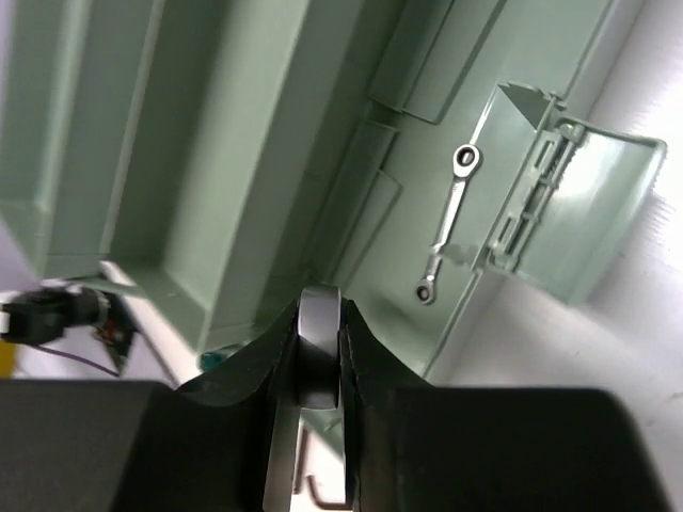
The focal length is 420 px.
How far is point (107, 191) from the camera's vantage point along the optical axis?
0.322 metres

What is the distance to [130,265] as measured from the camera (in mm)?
370

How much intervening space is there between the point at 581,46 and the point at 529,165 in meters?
0.142

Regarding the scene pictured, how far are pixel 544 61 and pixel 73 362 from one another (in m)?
0.971

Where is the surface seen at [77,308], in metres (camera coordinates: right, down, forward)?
(-0.449, 0.079, 0.703)

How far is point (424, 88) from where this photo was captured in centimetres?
36.2

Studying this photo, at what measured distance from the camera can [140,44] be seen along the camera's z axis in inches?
11.42

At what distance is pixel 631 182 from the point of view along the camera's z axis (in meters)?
0.200

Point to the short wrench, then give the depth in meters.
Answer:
(447,224), 0.353 meters

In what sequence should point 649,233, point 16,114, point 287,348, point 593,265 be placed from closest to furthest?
point 287,348, point 593,265, point 649,233, point 16,114

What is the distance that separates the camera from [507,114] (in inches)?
12.69

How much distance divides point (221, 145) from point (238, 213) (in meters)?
0.095

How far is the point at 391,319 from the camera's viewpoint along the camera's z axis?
0.393 m

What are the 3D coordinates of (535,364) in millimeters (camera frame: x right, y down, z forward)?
(148, 78, 319)

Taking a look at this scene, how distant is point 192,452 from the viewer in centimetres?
4.3

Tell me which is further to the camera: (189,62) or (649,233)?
(189,62)

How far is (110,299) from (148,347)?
143mm

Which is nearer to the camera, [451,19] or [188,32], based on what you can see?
[188,32]
